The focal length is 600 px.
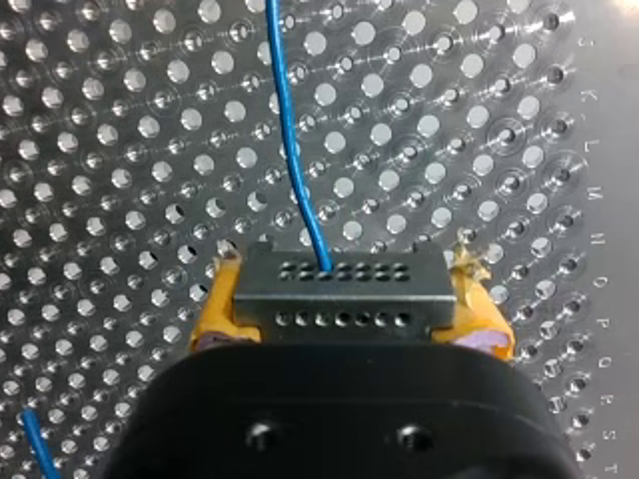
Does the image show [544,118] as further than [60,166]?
No

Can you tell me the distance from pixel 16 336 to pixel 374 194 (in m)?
0.201

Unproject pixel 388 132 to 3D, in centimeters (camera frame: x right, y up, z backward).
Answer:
(2.9, 4.5, -25.1)

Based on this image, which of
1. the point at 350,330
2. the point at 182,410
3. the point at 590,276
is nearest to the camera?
the point at 182,410

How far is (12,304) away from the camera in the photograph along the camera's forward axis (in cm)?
31.0

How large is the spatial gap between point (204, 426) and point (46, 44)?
238 millimetres

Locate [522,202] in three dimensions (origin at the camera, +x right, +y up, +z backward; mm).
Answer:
(86, 16, -252)

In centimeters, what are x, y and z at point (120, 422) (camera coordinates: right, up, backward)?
(-10.6, -9.8, -32.4)

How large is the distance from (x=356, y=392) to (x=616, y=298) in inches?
8.60

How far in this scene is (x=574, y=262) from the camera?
0.257 meters

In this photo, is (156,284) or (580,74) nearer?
(580,74)

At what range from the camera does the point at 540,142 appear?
243 mm

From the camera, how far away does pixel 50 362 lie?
0.319 m

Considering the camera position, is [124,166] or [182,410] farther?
[124,166]

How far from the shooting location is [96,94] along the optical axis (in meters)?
0.268

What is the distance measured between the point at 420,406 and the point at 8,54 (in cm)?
26.1

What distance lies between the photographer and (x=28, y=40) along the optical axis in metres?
0.264

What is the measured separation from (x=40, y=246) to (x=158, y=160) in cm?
7.8

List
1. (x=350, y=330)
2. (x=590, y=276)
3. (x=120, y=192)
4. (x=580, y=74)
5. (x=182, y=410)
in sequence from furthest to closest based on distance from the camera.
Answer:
(x=120, y=192) > (x=590, y=276) > (x=580, y=74) > (x=350, y=330) > (x=182, y=410)

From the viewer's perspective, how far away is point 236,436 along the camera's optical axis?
0.075 metres

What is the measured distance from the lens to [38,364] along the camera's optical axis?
0.320 meters

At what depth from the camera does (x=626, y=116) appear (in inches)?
9.23

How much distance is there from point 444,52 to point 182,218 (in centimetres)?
13.7
